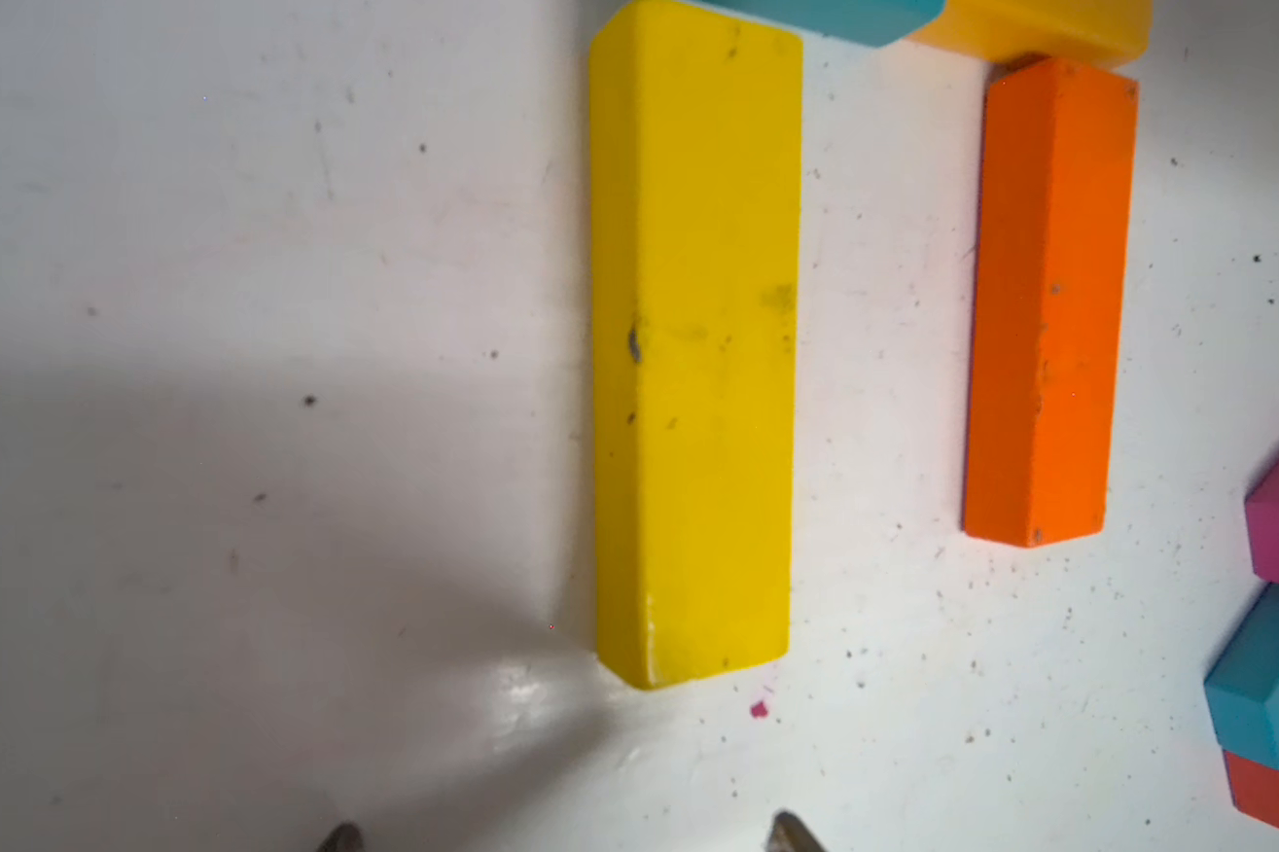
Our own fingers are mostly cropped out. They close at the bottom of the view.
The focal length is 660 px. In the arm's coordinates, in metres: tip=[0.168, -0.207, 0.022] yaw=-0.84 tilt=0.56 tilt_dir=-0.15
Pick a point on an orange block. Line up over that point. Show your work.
Orange block: at (1058, 111)
Spot straight below the gripper: (521, 793)
Gap right in the image ≈ 0.103 m
Gap up in the image ≈ 0.110 m
Image right, in the arm's axes = (cos(yaw), sin(yaw)) = (cos(-0.84), sin(-0.84)) = (0.667, -0.745)
Image up, in the arm's axes = (-sin(yaw), cos(yaw)) = (0.745, 0.667)
Move = gap right · image right + gap up · image up = 0.103 · (0.667, -0.745) + 0.110 · (0.745, 0.667) = (0.151, -0.003) m
Target = tip + move = (0.168, -0.207) + (0.151, -0.003) = (0.319, -0.210) m
Length of the move = √(0.151² + (-0.003)²) = 0.151 m
Lined up before the move (within 0.02 m)? 0.151 ≥ 0.02, so no
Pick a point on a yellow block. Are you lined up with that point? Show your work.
Yellow block: at (694, 79)
Spot straight below the gripper: (521, 793)
Gap right in the image ≈ 0.020 m
Gap up in the image ≈ 0.102 m
Image right, in the arm's axes = (cos(yaw), sin(yaw)) = (cos(-0.84), sin(-0.84)) = (0.667, -0.745)
Image up, in the arm's axes = (-sin(yaw), cos(yaw)) = (0.745, 0.667)
Move = gap right · image right + gap up · image up = 0.020 · (0.667, -0.745) + 0.102 · (0.745, 0.667) = (0.089, 0.053) m
Target = tip + move = (0.168, -0.207) + (0.089, 0.053) = (0.257, -0.154) m
Length of the move = √(0.089² + 0.053²) = 0.104 m
Lined up (within 0.02 m)? 0.104 ≥ 0.02, so no
